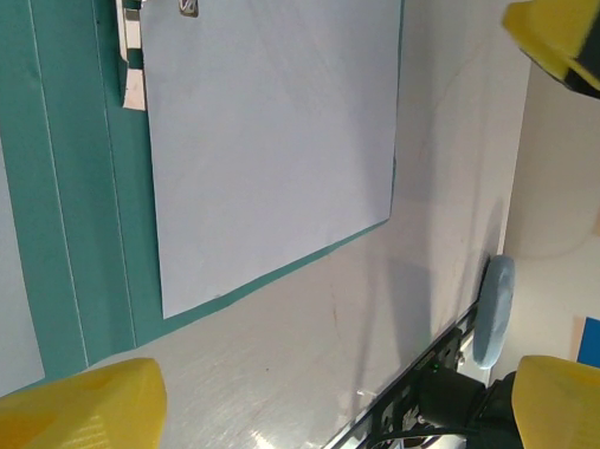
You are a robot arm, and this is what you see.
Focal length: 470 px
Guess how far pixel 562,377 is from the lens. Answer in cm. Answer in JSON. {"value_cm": 7.7}
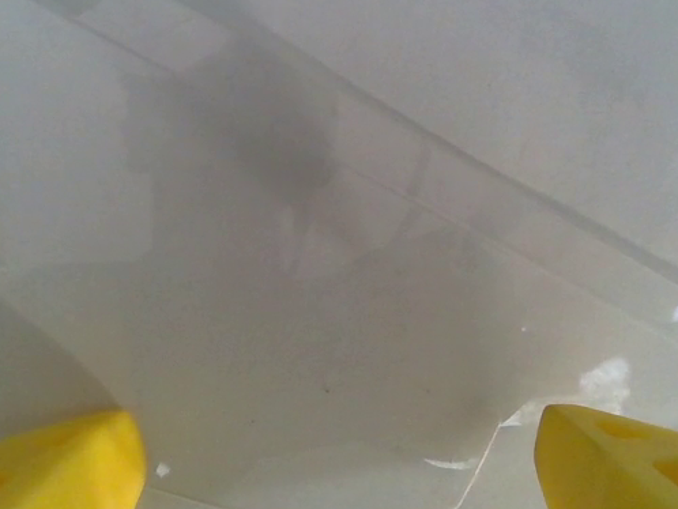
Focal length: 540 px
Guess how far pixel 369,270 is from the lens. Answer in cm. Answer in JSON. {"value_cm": 9.5}
